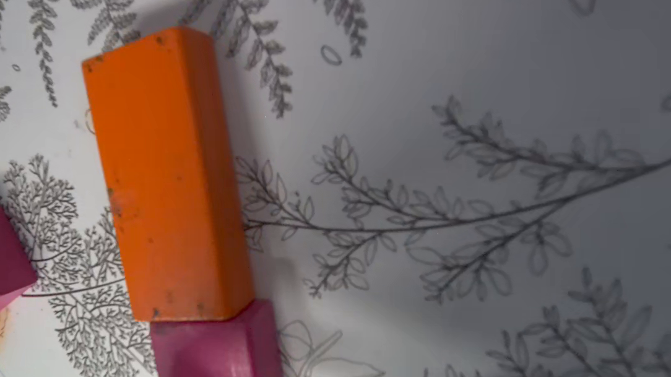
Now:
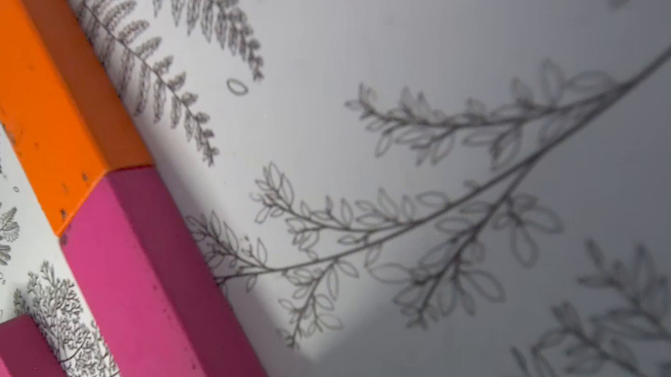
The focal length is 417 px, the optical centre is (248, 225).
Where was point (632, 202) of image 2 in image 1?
[624, 248]
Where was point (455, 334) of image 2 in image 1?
[462, 312]
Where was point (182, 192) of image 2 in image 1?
[239, 134]
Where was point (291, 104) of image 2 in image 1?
[381, 90]
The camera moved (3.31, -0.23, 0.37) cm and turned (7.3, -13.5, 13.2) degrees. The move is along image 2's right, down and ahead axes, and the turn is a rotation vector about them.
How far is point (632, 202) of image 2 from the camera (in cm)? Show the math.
Match in image 1: (624, 248)
Lens distortion: small
Corrected for the turn = (624, 248) rotated by (-7.3, 13.5, -13.2) degrees = (856, 189)
Shift in x = 856 − 632 = 224 px
Pixels from centre = 856 − 248 = 608 px
Depth = (focal length × move right − pixels from centre × move ahead) / shift = (417 × 3.31 − 608 × 0.37) / 224 = (1380.27 − 224.96) / 224 = 1155.31 / 224 = 5.2 cm
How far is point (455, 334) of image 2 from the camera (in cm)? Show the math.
Match in image 1: (462, 312)
Lens distortion: small, but non-square pixels can throw off triangulation
Depth by eye ≈ 6.7 cm
